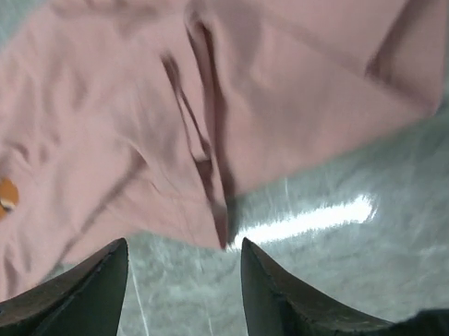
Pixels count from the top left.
- lateral offset of the pink cloth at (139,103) from the gripper fingers?
1. 3 centimeters to the right
2. 3 centimeters to the left
- 2.
- How far is the pink cloth in front of your fingers, counting only the gripper's forward direction?
1. 26 centimeters
2. 9 centimeters
3. 18 centimeters
4. 13 centimeters
- 2.
